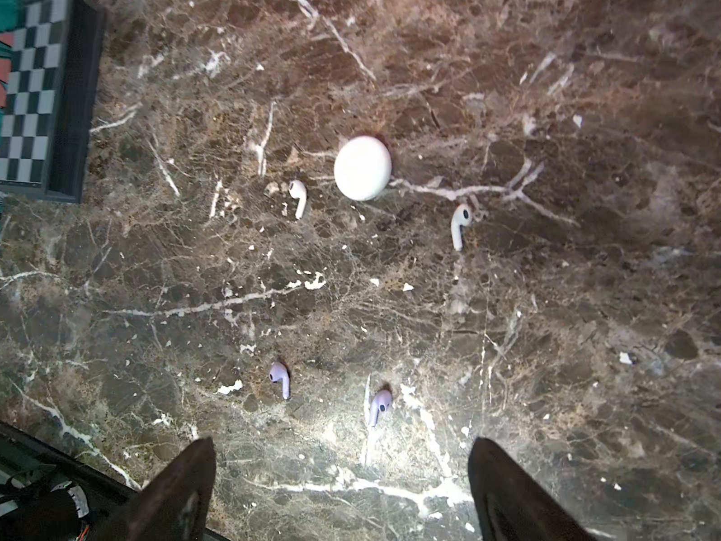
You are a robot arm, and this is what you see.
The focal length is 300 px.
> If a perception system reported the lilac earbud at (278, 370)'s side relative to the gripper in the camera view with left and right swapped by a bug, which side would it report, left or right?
right
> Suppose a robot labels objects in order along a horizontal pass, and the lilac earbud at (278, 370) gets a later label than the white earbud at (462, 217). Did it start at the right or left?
right
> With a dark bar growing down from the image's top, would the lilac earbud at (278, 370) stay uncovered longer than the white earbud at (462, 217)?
yes
